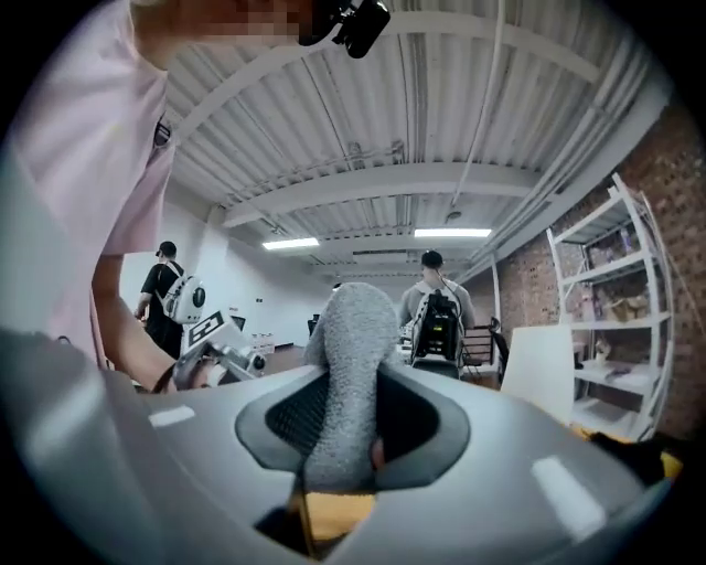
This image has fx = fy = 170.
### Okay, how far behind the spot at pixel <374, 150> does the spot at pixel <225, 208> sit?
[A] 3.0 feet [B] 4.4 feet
A

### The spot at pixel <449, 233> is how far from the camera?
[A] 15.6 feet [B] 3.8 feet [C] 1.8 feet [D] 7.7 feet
D

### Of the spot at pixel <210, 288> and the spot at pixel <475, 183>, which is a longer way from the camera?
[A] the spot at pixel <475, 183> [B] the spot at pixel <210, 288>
B

